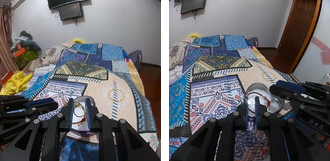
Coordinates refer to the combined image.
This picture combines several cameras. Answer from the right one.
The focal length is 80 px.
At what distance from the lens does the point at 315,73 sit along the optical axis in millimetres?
772

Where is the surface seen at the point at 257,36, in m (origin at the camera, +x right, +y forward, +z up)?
(0.169, 1.522, 0.994)

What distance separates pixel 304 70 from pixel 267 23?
1.28 meters

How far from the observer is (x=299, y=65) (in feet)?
3.32

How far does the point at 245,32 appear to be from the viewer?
1.32 m

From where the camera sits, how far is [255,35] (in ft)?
4.82

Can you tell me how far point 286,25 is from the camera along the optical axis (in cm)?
141.7

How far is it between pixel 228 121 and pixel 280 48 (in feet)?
7.33

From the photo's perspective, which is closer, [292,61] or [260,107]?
[260,107]

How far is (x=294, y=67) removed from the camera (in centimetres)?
108.4

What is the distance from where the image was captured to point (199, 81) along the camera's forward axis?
0.22m

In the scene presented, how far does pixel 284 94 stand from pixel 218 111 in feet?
0.53

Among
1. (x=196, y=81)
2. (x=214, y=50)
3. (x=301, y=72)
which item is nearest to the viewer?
(x=196, y=81)

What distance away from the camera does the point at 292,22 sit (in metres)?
1.24

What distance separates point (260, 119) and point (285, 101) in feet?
0.52

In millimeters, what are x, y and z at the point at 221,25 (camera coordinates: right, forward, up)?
(-496, 985, 940)

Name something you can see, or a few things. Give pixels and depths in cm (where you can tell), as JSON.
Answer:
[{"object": "braided bracelet", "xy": [259, 95]}, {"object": "brown wooden door", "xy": [299, 32], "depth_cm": 119.0}, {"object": "small clear gem", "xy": [251, 102]}]

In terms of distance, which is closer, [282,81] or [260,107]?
[260,107]
